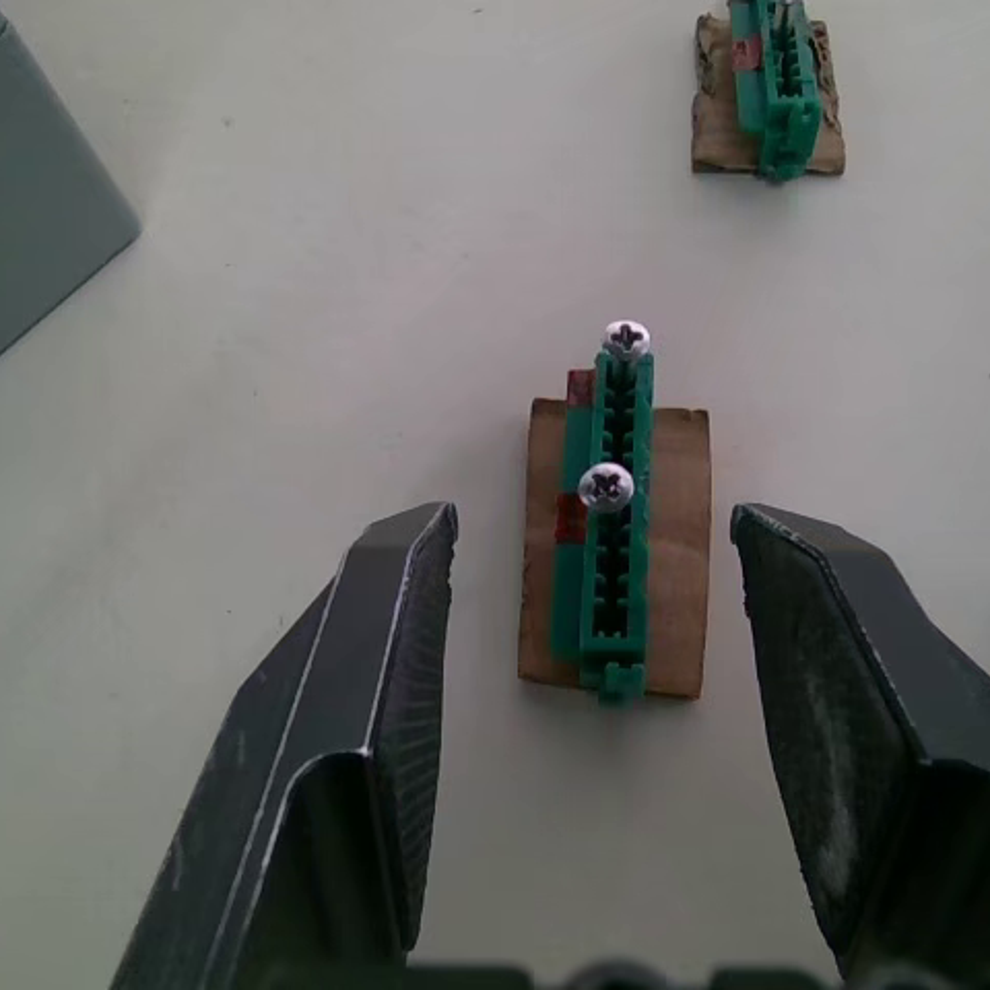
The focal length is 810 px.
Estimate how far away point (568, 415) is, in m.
0.120
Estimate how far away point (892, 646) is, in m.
0.066
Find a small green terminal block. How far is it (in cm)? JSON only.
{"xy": [778, 108], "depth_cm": 14.1}
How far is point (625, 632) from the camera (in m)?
0.106
